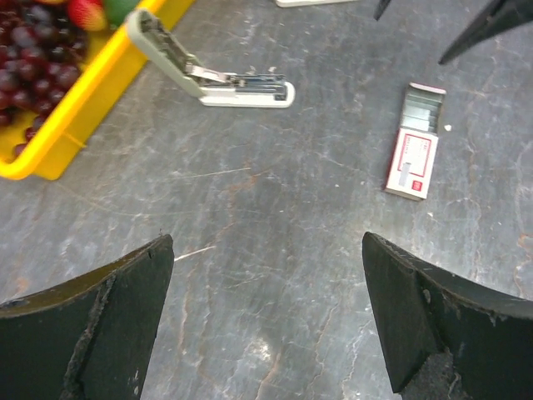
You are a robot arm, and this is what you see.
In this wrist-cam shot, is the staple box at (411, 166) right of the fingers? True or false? true
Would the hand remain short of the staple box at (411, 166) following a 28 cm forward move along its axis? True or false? false
